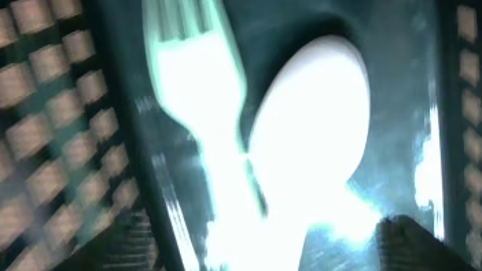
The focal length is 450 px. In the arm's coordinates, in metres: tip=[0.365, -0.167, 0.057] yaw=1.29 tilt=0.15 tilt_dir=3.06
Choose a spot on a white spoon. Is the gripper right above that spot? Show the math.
White spoon: pixel (309, 129)
Going straight down, the gripper lands at: (262, 134)
Gap right in the picture: about 0.016 m
Gap up in the picture: about 0.003 m
Picture right, in the arm's axes = (cos(yaw), sin(yaw)) = (cos(1.29), sin(1.29)) = (0.277, 0.961)
Picture up, in the arm's axes = (-sin(yaw), cos(yaw)) = (-0.961, 0.277)
Move = gap right * picture right + gap up * picture up = 0.016 * (0.277, 0.961) + 0.003 * (-0.961, 0.277) = (0.002, 0.016) m
Goal = tip + move = (0.365, -0.167) + (0.002, 0.016) = (0.367, -0.151) m
Length of the move = sqrt(0.002^2 + 0.016^2) = 0.016 m
Lined up (within 0.02 m)? 0.016 < 0.02, so yes
